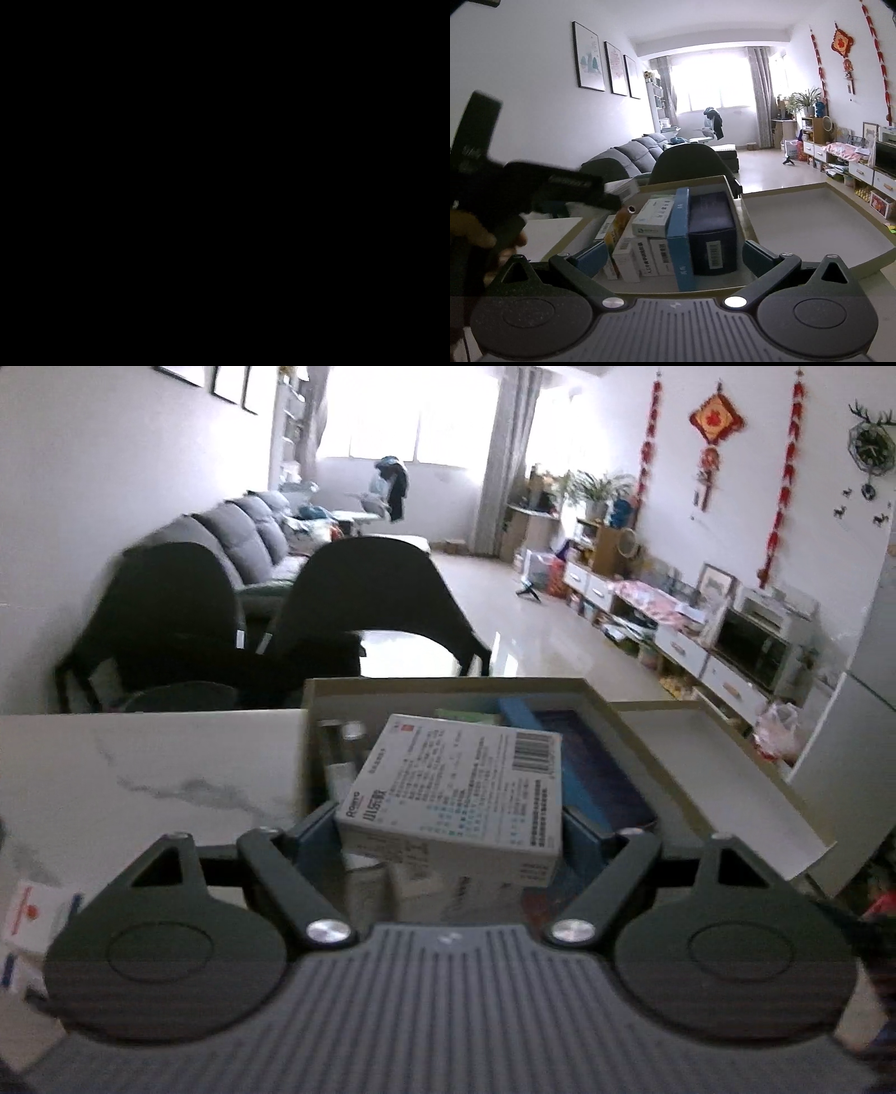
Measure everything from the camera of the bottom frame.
Q1. Kindly provide the distance between the white marble table seen at (156, 769) and the spot at pixel (410, 415).
A1. I get 4.47 meters.

Q2. How much distance separates the camera from the white medicine box seen at (459, 792)?
A2. About 0.13 meters.

Q3. What is the direct line distance between the white medicine box seen at (459, 792) and the spot at pixel (554, 702)?
A3. Just about 0.25 meters.

Q4. quick q: the spot at pixel (308, 489) under 4 meters from the cam? Yes or no?
A4. Yes

Q5. What is the distance between the open cardboard box seen at (449, 687) and the spot at pixel (605, 558), measured point to point?
A5. Around 3.09 meters.

Q6. In this picture, how far from the camera is the open cardboard box seen at (449, 687)?
A6. Estimated at 0.34 meters.

Q7. What distance separates the white marble table seen at (156, 769) from the camera?
A7. Approximately 0.33 meters.

Q8. Can you tell me whether the spot at pixel (495, 828) or the spot at pixel (356, 481) is closer to the camera?
A8. The spot at pixel (495, 828), I think.

